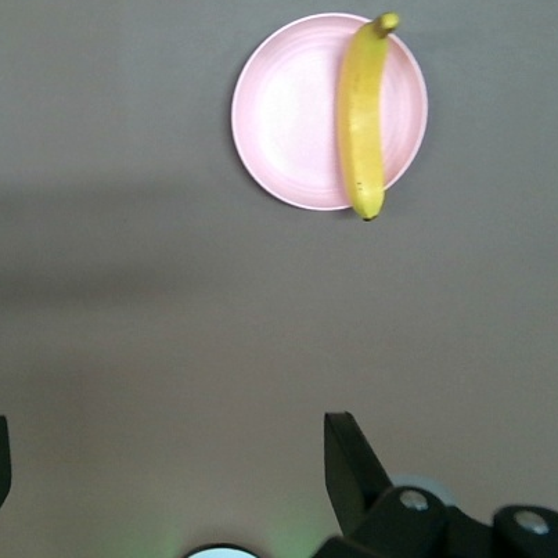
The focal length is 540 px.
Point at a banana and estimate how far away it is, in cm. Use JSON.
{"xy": [357, 100], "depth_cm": 52.1}
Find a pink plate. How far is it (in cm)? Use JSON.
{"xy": [284, 97], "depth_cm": 55.9}
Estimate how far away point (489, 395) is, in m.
0.633
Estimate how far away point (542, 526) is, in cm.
9.2
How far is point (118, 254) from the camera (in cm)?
60.8
